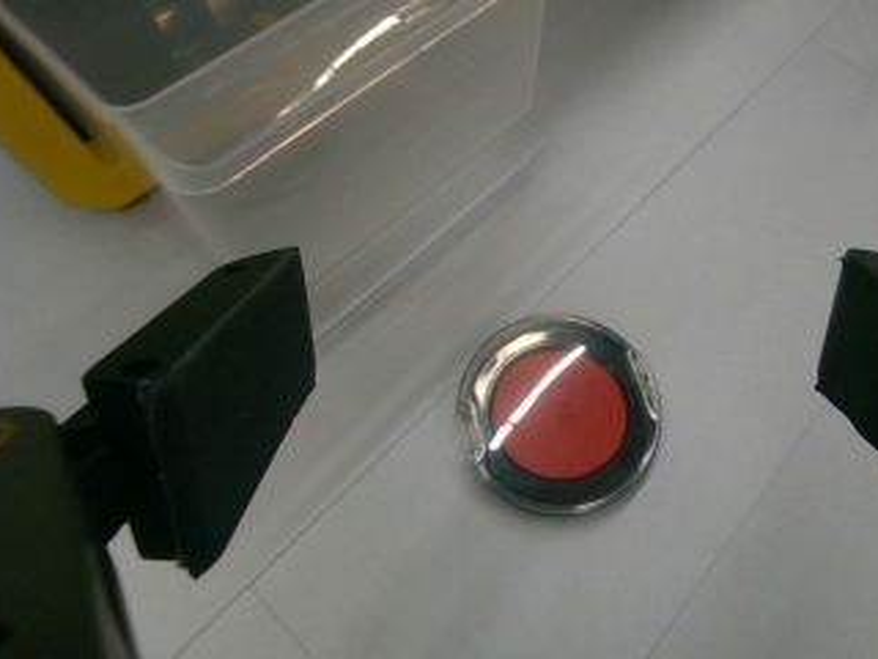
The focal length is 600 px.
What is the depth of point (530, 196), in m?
0.22
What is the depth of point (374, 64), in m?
0.13
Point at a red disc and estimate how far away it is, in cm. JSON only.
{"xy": [561, 405], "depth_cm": 18.3}
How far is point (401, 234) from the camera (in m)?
0.21
